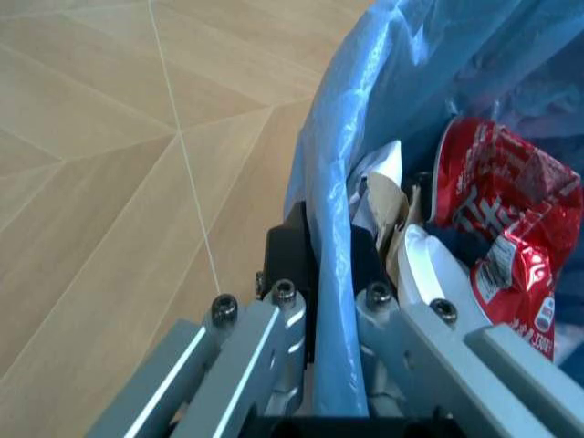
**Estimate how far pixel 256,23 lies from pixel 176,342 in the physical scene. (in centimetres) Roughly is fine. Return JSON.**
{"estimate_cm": 84}

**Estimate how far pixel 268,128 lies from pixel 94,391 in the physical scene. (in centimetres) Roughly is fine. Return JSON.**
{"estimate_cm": 45}

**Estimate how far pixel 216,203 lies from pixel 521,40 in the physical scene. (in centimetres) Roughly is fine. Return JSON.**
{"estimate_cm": 46}

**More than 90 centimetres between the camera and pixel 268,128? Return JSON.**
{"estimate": false}

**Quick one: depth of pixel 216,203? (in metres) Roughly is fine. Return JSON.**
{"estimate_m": 0.53}

